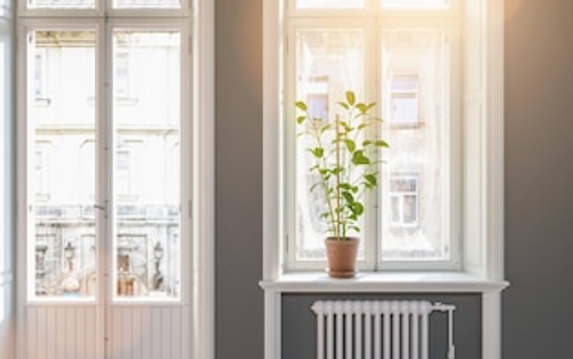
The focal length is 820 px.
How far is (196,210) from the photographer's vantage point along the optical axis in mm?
4404

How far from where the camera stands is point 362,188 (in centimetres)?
469

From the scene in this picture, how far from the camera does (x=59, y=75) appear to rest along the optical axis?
4.66 meters

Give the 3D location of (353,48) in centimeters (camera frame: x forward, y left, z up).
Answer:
(471, -38, 76)

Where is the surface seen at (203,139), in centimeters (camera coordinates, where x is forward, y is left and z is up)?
(431, 44, 21)

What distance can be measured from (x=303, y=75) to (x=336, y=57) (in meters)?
0.22

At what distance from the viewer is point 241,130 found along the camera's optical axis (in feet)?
14.2

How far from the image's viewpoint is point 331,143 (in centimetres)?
464

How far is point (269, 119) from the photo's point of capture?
432 centimetres

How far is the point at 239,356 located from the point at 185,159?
1147 millimetres

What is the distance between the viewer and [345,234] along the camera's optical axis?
15.2ft

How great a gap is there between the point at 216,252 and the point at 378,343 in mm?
1005

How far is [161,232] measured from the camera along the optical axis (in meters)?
4.75

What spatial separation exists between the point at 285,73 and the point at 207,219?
0.97 meters

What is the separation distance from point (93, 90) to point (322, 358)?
78.3 inches

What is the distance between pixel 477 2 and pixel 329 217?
4.76 feet

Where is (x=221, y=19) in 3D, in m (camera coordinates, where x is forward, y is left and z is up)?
(4.31, 0.35, 0.86)

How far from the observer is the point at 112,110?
4.68 m
